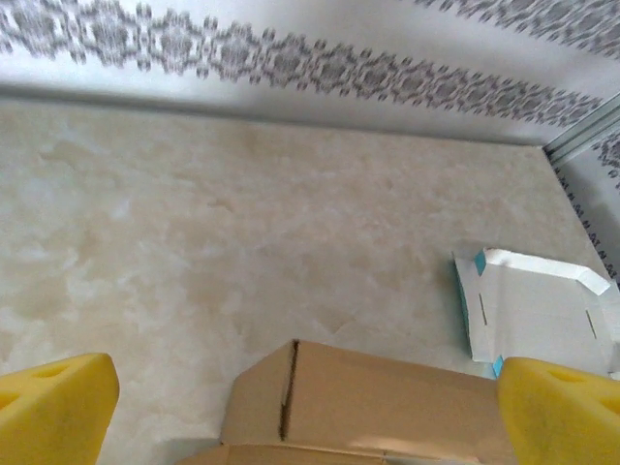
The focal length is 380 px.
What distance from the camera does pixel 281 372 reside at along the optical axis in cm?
20.9

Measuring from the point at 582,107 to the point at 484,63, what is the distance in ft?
0.876

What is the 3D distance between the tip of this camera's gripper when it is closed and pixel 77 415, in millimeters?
51

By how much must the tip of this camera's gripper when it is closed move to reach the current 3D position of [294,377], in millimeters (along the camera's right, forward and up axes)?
(-6, 105, -40)

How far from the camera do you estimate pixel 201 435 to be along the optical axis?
30.4 centimetres

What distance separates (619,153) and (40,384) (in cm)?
84.0

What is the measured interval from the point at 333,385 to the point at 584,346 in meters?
0.474

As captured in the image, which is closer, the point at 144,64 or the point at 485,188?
the point at 144,64

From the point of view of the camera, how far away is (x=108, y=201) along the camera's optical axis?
35.9 centimetres

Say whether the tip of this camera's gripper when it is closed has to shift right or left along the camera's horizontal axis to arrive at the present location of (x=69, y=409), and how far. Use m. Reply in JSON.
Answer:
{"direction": "left", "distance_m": 0.049}

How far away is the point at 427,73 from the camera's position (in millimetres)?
490

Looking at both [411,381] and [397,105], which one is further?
[397,105]

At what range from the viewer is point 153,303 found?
335 mm

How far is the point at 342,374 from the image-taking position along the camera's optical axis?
20.8cm

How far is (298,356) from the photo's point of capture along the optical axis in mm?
204

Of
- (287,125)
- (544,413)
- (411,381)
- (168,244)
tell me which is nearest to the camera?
(544,413)

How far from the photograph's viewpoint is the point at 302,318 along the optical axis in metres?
0.379

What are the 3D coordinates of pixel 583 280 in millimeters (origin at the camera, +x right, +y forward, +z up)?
(409, 550, -65)

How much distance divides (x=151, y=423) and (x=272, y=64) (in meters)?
0.374

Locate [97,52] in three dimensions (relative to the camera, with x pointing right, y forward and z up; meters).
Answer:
(-0.202, 0.369, 0.179)

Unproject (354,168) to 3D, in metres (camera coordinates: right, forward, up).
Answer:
(0.065, 0.495, 0.088)

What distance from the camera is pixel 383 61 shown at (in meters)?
0.458

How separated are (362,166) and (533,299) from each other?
292 mm

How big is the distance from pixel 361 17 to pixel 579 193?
0.562m

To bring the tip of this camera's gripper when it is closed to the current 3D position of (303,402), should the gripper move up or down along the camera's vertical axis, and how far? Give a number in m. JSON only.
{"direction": "down", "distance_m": 0.051}

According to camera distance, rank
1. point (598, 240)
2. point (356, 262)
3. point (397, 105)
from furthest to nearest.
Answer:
1. point (598, 240)
2. point (397, 105)
3. point (356, 262)

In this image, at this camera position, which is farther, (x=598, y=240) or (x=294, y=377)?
(x=598, y=240)
